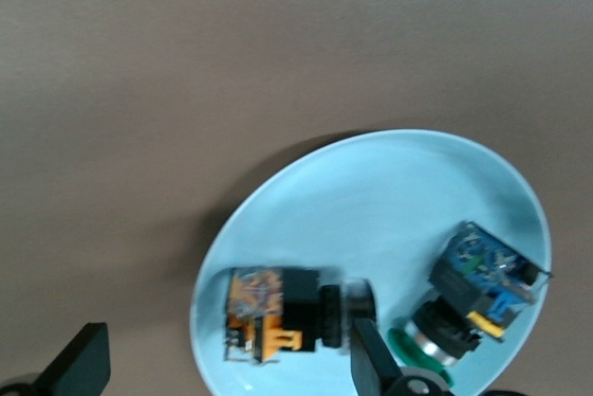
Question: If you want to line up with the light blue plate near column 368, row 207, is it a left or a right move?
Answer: Right.

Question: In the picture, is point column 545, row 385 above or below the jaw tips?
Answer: Below.

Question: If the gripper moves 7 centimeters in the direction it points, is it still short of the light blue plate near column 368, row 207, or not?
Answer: No.

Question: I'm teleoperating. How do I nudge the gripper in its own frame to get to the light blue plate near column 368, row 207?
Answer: Right: 6.6 centimeters / up: 4.1 centimeters / forward: 4.8 centimeters.

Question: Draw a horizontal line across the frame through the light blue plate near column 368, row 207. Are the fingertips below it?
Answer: Yes.

